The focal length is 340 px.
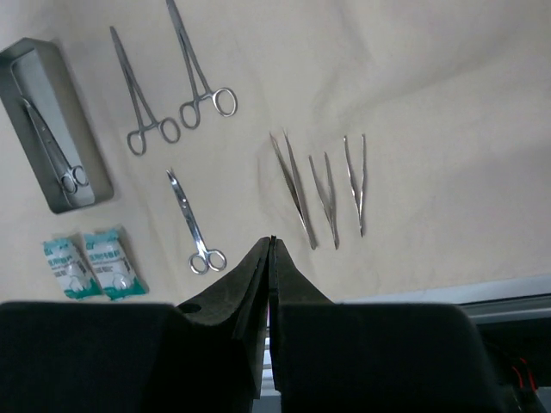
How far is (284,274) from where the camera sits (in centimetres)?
10.1

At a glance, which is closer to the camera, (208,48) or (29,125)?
(208,48)

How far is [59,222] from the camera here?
18.92 inches

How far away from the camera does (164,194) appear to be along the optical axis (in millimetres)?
409

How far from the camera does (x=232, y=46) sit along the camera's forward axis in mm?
331

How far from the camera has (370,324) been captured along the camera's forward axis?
0.03 metres

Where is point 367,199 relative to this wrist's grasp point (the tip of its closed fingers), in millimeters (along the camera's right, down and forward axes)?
(89, -24, 185)

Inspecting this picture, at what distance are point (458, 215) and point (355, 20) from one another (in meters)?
0.20

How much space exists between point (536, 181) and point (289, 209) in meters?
0.23

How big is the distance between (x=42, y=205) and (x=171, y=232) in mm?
218

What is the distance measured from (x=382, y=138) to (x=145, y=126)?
0.863ft

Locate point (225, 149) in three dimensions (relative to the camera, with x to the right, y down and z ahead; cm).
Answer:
(-6.1, -6.0, 36.6)

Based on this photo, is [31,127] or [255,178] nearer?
[255,178]

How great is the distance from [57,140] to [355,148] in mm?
383

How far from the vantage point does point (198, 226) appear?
0.41m

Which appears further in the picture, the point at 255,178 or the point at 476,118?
the point at 255,178

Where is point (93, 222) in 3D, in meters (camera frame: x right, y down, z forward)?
(-0.259, 0.024, 0.460)

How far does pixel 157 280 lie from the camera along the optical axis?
45.5 cm

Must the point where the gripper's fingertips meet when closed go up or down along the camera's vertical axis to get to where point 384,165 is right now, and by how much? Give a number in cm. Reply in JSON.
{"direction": "up", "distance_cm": 5.6}

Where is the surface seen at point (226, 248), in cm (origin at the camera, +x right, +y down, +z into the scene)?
(-6.6, 5.2, 40.4)

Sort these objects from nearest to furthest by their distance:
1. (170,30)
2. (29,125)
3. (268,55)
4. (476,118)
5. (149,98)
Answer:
(476,118) → (268,55) → (170,30) → (149,98) → (29,125)

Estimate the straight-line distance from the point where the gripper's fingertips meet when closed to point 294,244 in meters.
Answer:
0.23

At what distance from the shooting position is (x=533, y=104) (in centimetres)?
27.0

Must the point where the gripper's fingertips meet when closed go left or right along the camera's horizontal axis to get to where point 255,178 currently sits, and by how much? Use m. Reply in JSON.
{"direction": "left", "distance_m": 0.024}

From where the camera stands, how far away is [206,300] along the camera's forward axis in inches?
3.20

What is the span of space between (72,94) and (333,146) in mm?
320

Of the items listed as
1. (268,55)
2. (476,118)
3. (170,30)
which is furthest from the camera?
(170,30)
